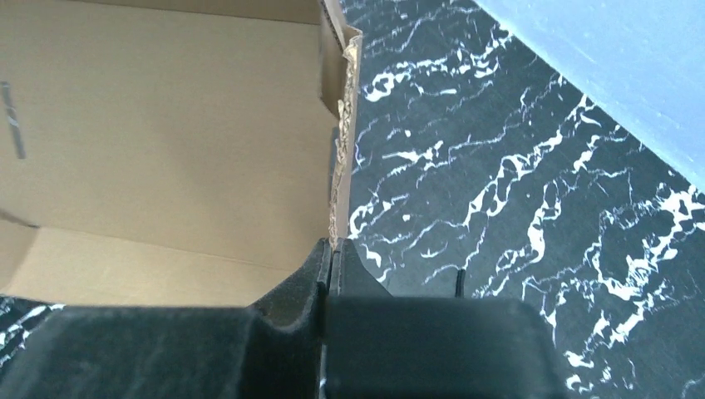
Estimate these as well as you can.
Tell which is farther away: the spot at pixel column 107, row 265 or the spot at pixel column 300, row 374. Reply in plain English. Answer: My answer is the spot at pixel column 107, row 265.
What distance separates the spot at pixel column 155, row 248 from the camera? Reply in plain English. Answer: 301 millimetres, roughly.
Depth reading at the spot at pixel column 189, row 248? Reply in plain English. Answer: I'd say 300 millimetres.
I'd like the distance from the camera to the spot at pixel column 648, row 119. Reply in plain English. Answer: Close to 369 millimetres.
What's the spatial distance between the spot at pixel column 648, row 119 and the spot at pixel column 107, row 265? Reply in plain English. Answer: Estimated: 532 millimetres.
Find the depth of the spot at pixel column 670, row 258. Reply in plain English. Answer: About 332 millimetres from the camera.
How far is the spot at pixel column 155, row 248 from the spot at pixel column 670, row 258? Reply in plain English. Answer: Just about 463 millimetres.
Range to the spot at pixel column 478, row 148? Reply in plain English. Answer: 365 millimetres, roughly.
